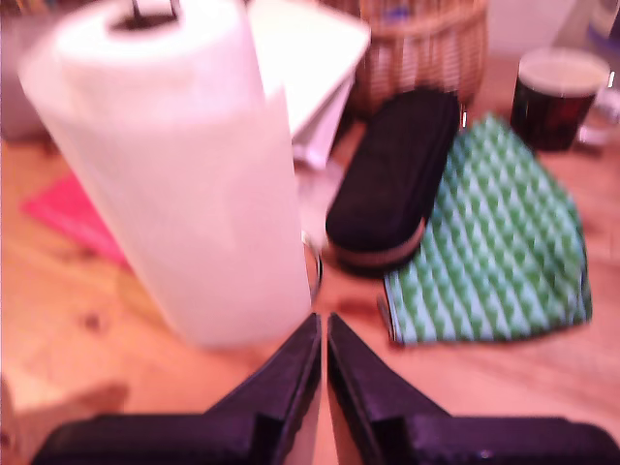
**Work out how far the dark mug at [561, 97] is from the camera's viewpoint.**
About 16.3 inches from the camera.

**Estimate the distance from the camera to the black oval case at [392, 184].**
I'd say 14.2 inches.

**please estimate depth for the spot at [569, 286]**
That's 11.6 inches.

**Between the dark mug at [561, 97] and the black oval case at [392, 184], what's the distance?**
~7.7 inches

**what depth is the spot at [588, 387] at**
11.5 inches.

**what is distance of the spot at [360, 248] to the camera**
13.2 inches, roughly.

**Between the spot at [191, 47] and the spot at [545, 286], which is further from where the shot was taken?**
I think the spot at [545, 286].

